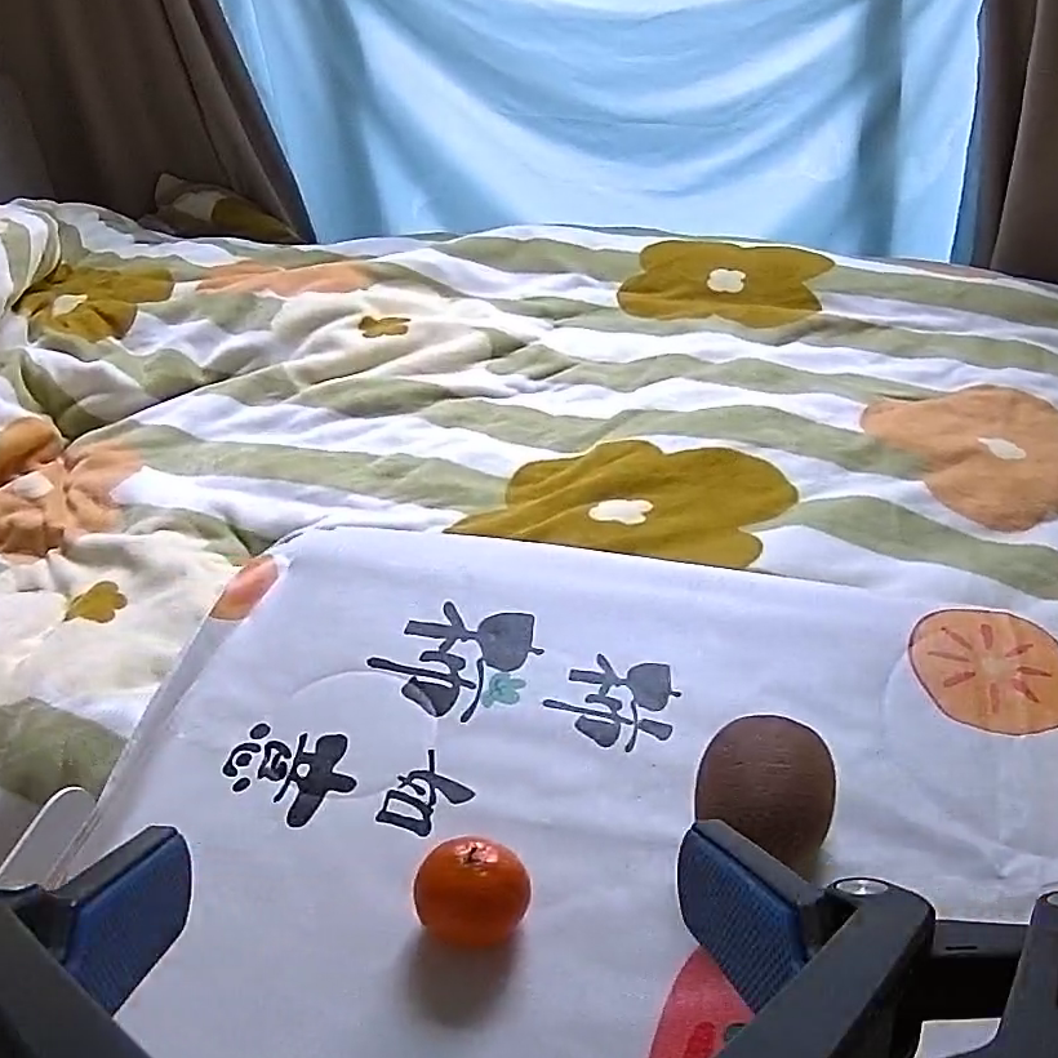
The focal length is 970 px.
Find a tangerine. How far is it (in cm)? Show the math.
Position in the image: (471, 890)
Edge pixels: (412, 894), (532, 894)
Apparent size = 532 - 412 = 120 px
Physical size ≈ 3.7 cm
Distance = focal length × physical size / apparent size = 970 × 3.7 / 120 = 29.9 cm
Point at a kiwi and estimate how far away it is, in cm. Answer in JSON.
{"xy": [764, 783], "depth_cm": 29.7}
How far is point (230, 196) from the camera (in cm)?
159.5
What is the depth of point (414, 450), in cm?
92.2
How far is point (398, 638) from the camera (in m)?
0.422
